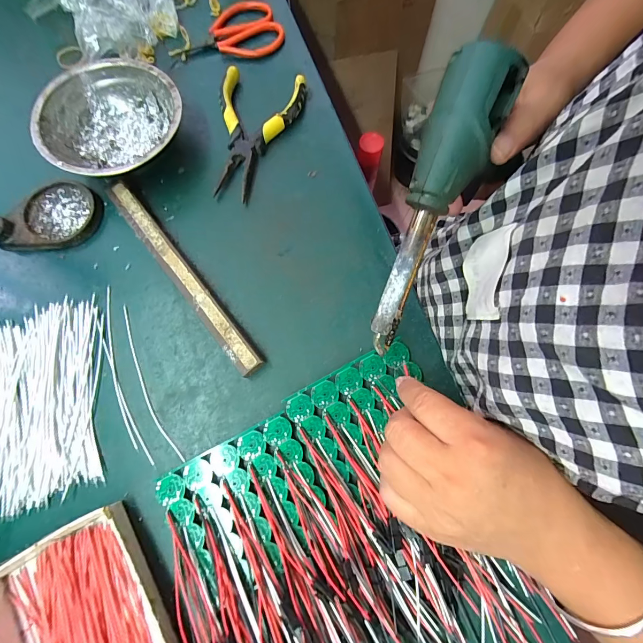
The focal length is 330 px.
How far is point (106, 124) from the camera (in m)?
0.291
